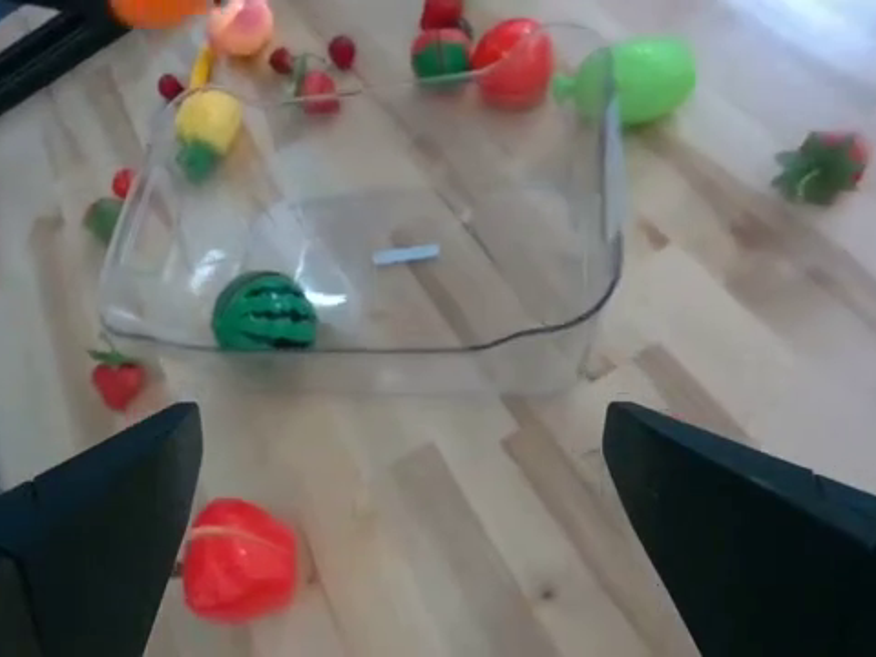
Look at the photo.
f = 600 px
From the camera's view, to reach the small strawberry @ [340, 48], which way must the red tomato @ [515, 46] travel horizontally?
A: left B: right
A
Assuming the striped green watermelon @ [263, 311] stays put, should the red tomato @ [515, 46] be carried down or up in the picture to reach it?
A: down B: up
A
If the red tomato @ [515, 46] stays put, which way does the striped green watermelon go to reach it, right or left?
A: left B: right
B
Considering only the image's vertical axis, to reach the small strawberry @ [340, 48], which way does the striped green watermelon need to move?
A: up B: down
A
